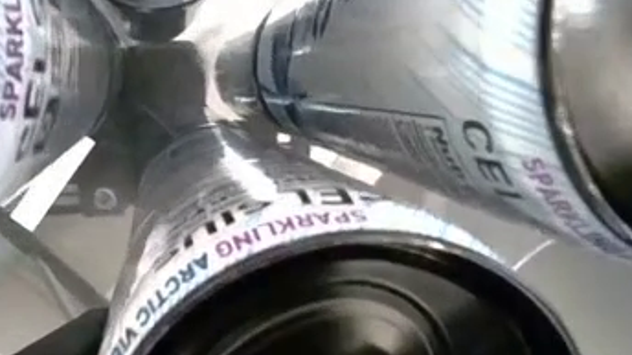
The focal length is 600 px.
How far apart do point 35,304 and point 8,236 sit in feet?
0.088

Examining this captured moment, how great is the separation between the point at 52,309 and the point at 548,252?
0.629ft

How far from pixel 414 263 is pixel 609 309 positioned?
8.68 inches

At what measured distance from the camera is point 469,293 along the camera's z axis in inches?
2.56

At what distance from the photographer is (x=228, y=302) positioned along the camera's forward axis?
0.059m

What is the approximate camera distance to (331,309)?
0.062 metres

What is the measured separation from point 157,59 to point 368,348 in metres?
0.165

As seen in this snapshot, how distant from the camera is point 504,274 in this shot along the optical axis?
0.208ft

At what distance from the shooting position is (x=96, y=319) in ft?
0.301

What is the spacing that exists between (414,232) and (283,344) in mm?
18

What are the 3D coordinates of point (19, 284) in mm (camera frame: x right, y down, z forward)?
(-107, 38, 198)

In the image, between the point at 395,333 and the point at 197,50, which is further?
the point at 197,50

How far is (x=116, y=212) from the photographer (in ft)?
0.671

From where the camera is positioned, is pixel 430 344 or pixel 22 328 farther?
pixel 22 328

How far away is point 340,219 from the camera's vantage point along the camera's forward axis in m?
0.063

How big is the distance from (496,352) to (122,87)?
168 millimetres

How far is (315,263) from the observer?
6.1cm

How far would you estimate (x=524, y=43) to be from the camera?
59 mm

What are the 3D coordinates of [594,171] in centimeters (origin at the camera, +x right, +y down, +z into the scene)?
(2.6, 0.0, 6.0)

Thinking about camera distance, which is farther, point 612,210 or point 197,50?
point 197,50

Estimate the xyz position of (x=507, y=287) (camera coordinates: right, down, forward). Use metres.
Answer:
(0.019, 0.012, 0.064)
